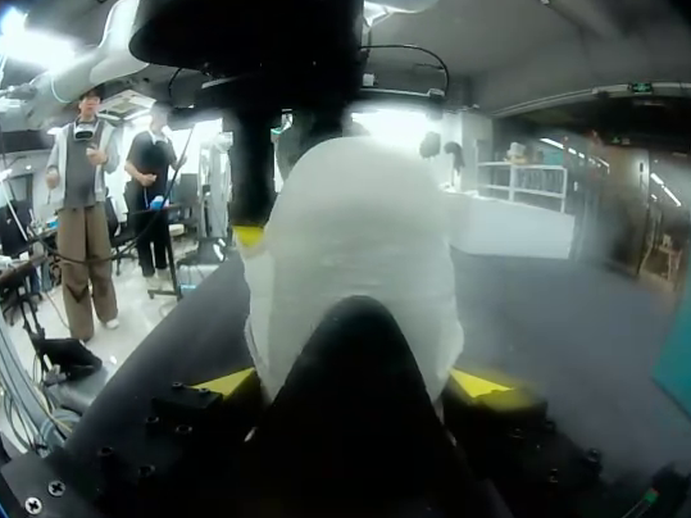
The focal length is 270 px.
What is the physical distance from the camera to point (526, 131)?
3696 mm

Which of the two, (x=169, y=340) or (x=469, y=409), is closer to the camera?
(x=469, y=409)

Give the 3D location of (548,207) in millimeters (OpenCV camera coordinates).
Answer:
(2646, -735, 2790)

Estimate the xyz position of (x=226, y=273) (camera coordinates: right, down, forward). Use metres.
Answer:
(-0.149, 0.017, 0.315)

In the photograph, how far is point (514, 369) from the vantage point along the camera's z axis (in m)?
0.143

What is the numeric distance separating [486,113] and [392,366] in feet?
18.222

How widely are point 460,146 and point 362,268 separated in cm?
532.1

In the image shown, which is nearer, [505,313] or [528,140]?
[505,313]

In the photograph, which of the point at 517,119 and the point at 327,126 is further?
the point at 517,119

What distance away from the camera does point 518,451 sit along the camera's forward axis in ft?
0.151

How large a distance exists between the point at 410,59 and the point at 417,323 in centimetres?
523.7

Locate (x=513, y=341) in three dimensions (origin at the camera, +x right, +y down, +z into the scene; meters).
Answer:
(0.132, 0.063, 0.176)

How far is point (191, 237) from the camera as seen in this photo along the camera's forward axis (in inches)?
124.27

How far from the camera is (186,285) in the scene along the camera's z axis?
1.787 meters

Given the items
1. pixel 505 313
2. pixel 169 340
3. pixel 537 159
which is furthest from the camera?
pixel 537 159

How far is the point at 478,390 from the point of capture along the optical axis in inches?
3.19

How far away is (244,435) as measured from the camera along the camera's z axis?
78mm

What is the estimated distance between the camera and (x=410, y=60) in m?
3.783

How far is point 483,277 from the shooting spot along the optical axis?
1.059 ft

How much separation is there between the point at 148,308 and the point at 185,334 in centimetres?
216.1

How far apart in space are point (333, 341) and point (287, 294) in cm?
2.6

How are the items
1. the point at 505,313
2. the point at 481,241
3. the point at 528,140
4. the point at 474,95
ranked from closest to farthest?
the point at 505,313 < the point at 481,241 < the point at 528,140 < the point at 474,95

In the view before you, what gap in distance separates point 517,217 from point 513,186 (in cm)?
400.6
